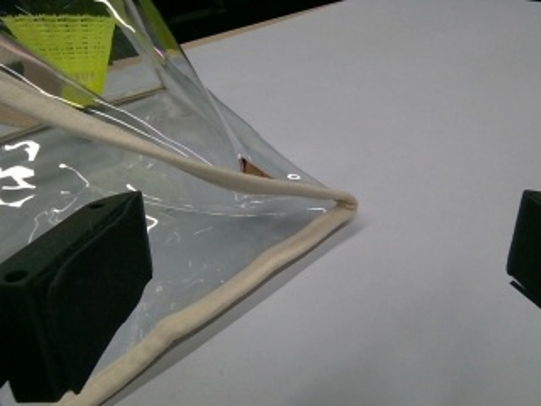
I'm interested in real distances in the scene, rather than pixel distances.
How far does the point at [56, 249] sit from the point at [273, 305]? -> about 9.9 cm
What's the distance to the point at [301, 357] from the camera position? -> about 13.4 cm
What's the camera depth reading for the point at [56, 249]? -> about 6.9 cm
